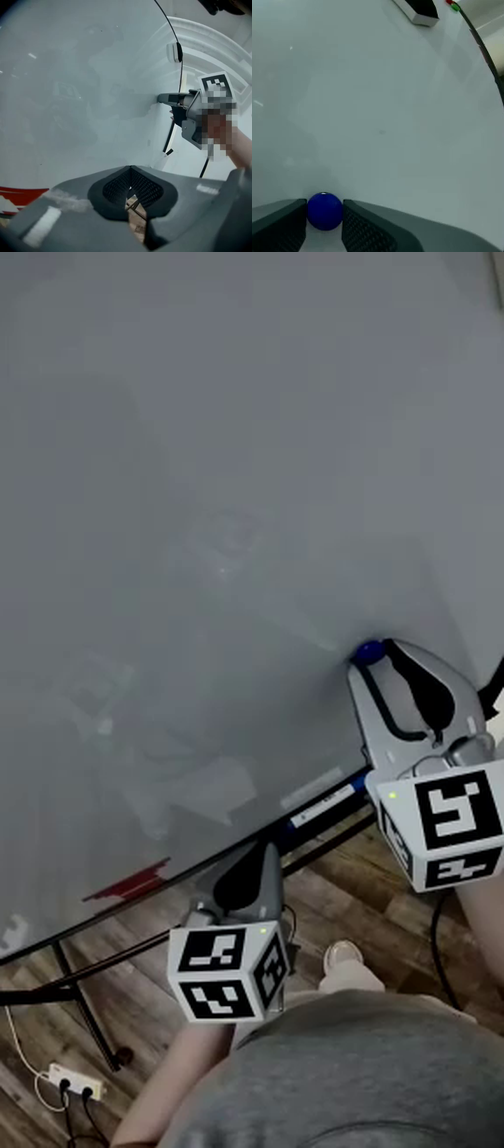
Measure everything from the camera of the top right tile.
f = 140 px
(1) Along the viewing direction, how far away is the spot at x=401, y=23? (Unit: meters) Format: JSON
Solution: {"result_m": 0.209}
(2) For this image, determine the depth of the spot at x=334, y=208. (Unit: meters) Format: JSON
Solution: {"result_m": 0.097}
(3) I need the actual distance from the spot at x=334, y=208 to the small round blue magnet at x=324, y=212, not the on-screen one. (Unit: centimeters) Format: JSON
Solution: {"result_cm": 0.9}
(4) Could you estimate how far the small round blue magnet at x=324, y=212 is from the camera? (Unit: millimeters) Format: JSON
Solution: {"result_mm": 94}
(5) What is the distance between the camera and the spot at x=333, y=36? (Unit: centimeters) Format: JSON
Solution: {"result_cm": 15.4}
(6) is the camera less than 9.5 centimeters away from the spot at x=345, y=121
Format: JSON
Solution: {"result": false}
